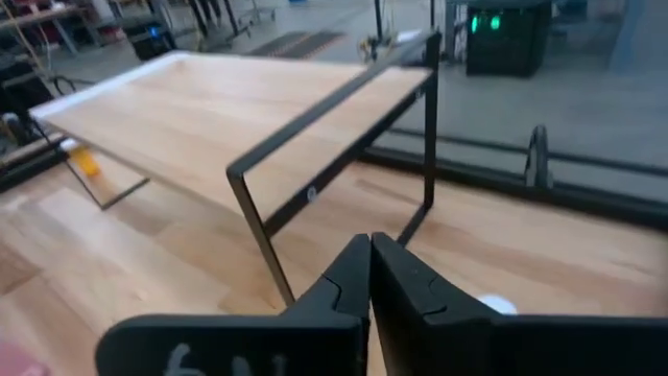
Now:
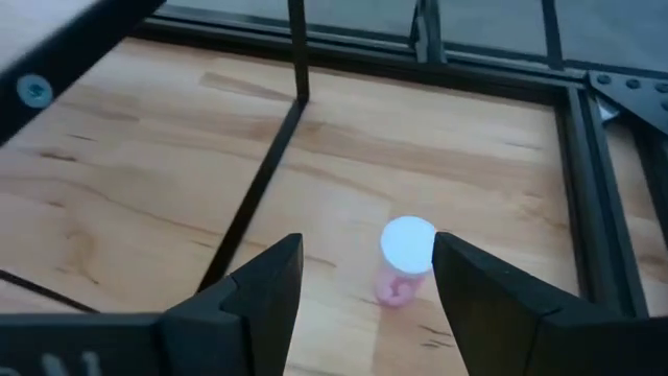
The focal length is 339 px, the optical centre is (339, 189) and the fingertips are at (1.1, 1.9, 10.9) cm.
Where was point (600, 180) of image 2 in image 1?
out of view
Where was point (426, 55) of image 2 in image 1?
[534, 180]
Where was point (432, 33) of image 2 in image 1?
[540, 164]
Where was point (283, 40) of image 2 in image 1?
[417, 161]
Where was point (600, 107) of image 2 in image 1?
out of view
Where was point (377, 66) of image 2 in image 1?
[490, 184]
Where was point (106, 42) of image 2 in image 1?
[341, 166]
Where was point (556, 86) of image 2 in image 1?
[667, 214]
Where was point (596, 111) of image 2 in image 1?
out of view
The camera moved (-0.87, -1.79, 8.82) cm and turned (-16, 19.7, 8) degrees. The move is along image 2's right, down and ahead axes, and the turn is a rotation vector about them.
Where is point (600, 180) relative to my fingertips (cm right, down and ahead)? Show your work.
Same point in image 1: out of view, so can't triangulate
Estimated depth: about 21.8 cm
Right of the camera: about 17.1 cm
Down from the camera: about -0.6 cm
From the fingertips = (right, down, depth) - fingertips = (17.1, -0.6, 21.8) - (1.1, 1.9, 10.9) = (16.0, -2.5, 10.9) cm
Is that point where the fingertips would close? no
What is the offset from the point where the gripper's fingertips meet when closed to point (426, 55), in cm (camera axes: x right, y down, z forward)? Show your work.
Same point in image 1: (534, 180)
Lens distortion: small
Without the rotation = (534, 180) rotated by (16, -19.7, -8) degrees = (397, 71)
Shift in x = 397 - 426 = -29 px
Pixels from centre = 397 - 339 = 58 px
Depth = (focal length * move right - pixels from centre * move ahead) / shift = (339 * (-0.87) - 58 * 8.82) / (-29) = (-294.93 - 511.56) / (-29) = -806.49 / (-29) = 27.8 cm
Right of the camera = (x - centre x) * depth / focal length = (426 - 339) * 27.8 / 339 = 7.1 cm
Down from the camera = (y - centre y) * depth / focal length = (55 - 189) * 27.8 / 339 = -11.0 cm
From the fingertips = (right, down, depth) - fingertips = (7.1, -11.0, 27.8) - (1.1, 1.9, 10.9) = (6.0, -12.9, 16.9) cm
Is that point where the fingertips would close? no
